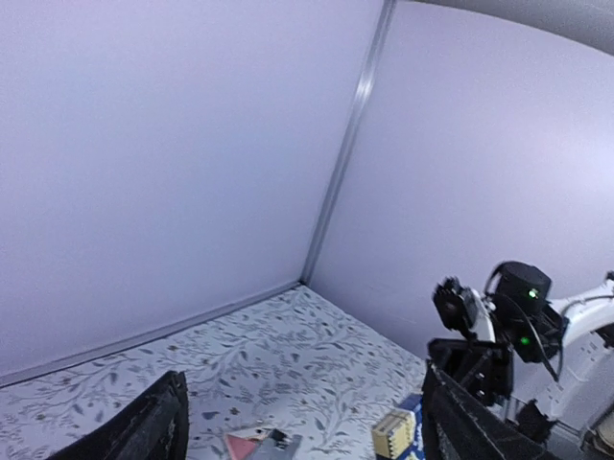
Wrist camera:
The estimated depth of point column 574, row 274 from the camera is 0.60 meters.
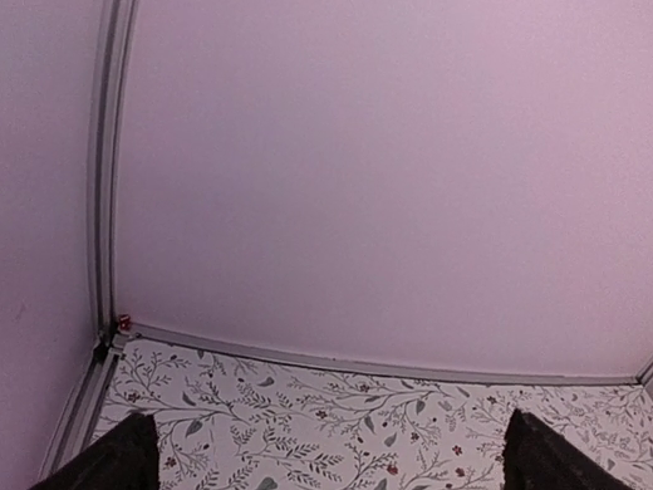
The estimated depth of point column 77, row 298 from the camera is 0.51 meters.
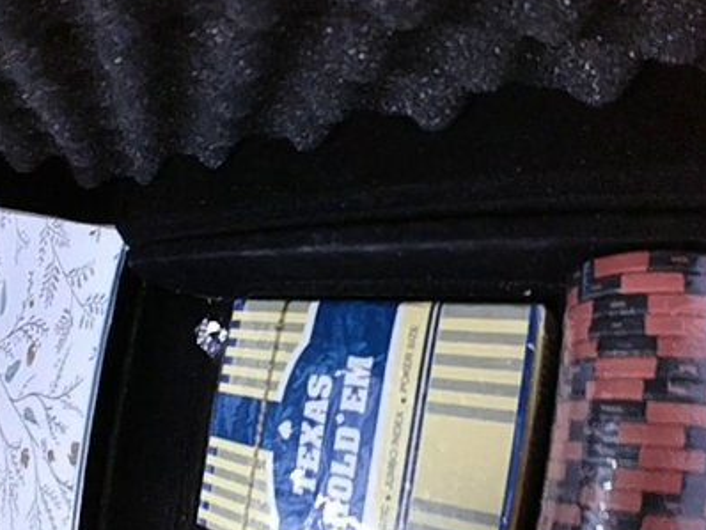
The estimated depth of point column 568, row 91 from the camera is 0.10 meters.
